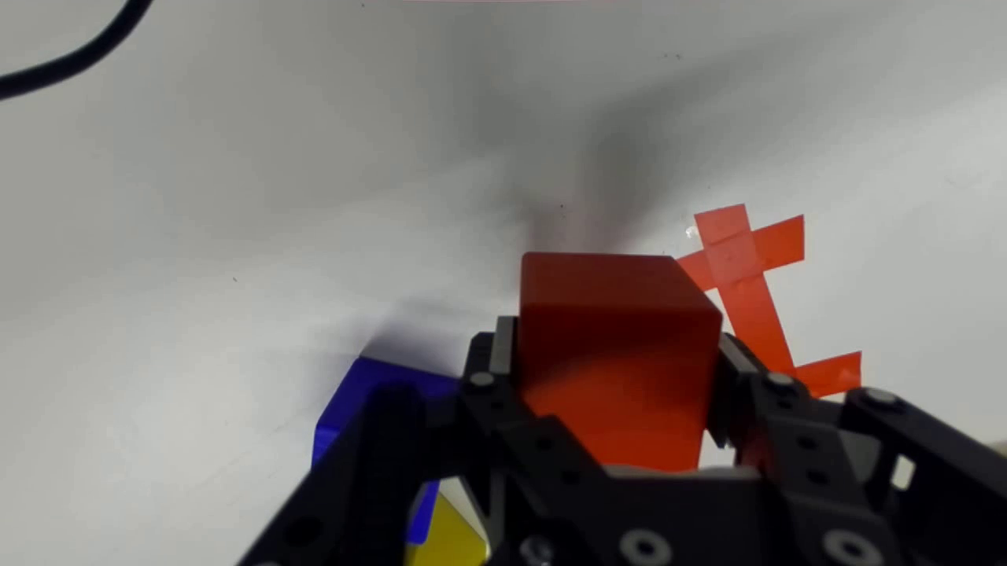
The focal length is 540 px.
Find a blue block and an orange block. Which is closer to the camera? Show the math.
Blue block: at (372, 372), depth: about 23.6 cm
Orange block: at (620, 319), depth: about 13.5 cm
Depths: 13.5 < 23.6
Answer: orange block
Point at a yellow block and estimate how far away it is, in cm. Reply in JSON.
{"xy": [449, 535], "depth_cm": 26.0}
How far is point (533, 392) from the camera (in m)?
0.142
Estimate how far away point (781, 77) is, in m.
0.186
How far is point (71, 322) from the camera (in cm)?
25.1
